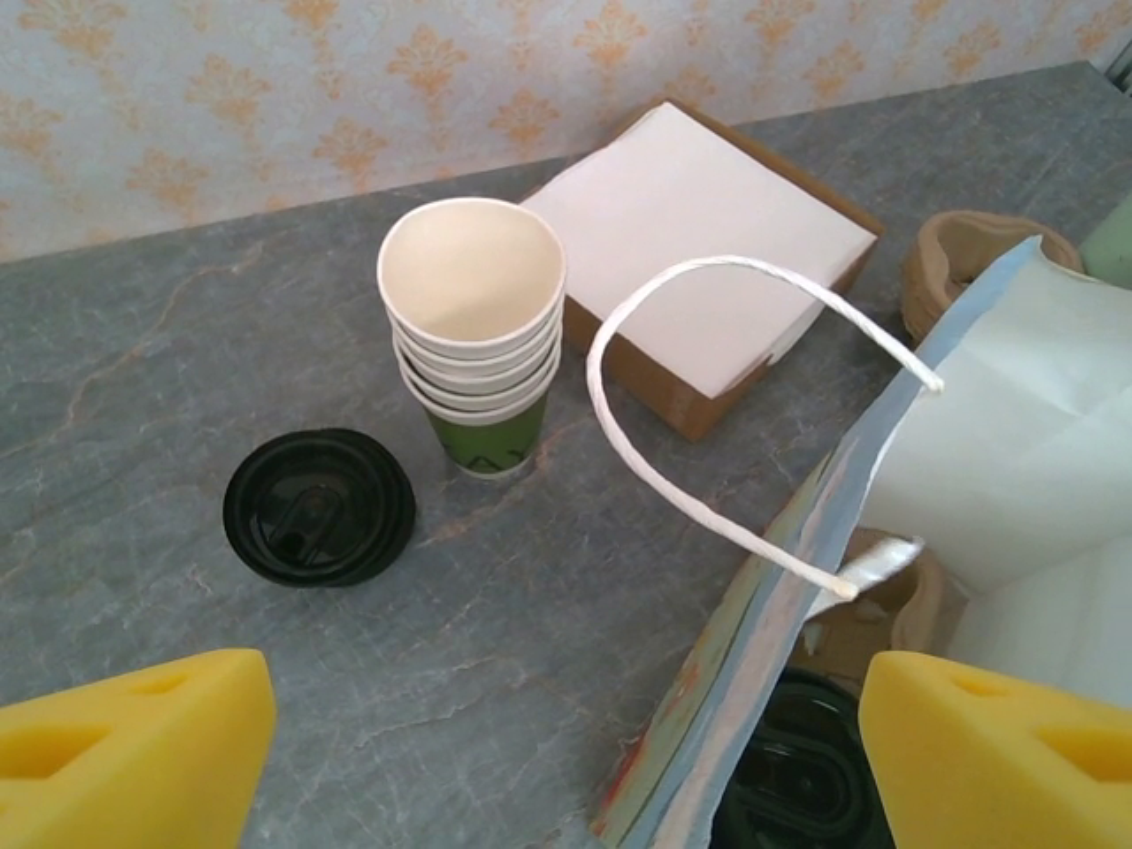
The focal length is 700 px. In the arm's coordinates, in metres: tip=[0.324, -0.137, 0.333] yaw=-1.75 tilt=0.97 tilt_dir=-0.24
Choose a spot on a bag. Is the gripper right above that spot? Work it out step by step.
Bag: pixel (1003, 469)
Where the gripper would land: (530, 788)
Error right in the image ≈ 0.192 m
Error up in the image ≈ 0.109 m
Image right, in the arm's axes = (cos(yaw), sin(yaw)) = (cos(-1.75), sin(-1.75)) = (-0.178, -0.984)
Image up, in the arm's axes = (-sin(yaw), cos(yaw)) = (0.984, -0.178)
Move = error right × image right + error up × image up = 0.192 × (-0.178, -0.984) + 0.109 × (0.984, -0.178) = (0.073, -0.208) m
New position = tip + move = (0.324, -0.137) + (0.073, -0.208) = (0.397, -0.345) m
Distance to move = √(0.073² + (-0.208)²) = 0.220 m
Lined up (within 0.02 m)? 0.220 ≥ 0.02, so no
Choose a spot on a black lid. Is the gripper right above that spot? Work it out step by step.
Black lid: pixel (321, 508)
Where the gripper would land: (530, 788)
Error right in the image ≈ -0.121 m
Error up in the image ≈ 0.141 m
Image right, in the arm's axes = (cos(yaw), sin(yaw)) = (cos(-1.75), sin(-1.75)) = (-0.178, -0.984)
Image up, in the arm's axes = (-sin(yaw), cos(yaw)) = (0.984, -0.178)
Move = error right × image right + error up × image up = -0.121 × (-0.178, -0.984) + 0.141 × (0.984, -0.178) = (0.160, 0.094) m
New position = tip + move = (0.324, -0.137) + (0.160, 0.094) = (0.484, -0.043) m
Distance to move = √(0.160² + 0.094²) = 0.186 m
Lined up (within 0.02 m)? 0.186 ≥ 0.02, so no
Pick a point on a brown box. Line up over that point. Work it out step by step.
Brown box: pixel (690, 411)
Where the gripper would land: (530, 788)
Error right in the image ≈ 0.100 m
Error up in the image ≈ 0.215 m
Image right, in the arm's axes = (cos(yaw), sin(yaw)) = (cos(-1.75), sin(-1.75)) = (-0.178, -0.984)
Image up, in the arm's axes = (-sin(yaw), cos(yaw)) = (0.984, -0.178)
Move = error right × image right + error up × image up = 0.100 × (-0.178, -0.984) + 0.215 × (0.984, -0.178) = (0.194, -0.137) m
New position = tip + move = (0.324, -0.137) + (0.194, -0.137) = (0.518, -0.274) m
Distance to move = √(0.194² + (-0.137)²) = 0.237 m
Lined up to begin with (within 0.02 m)? 0.237 ≥ 0.02, so no
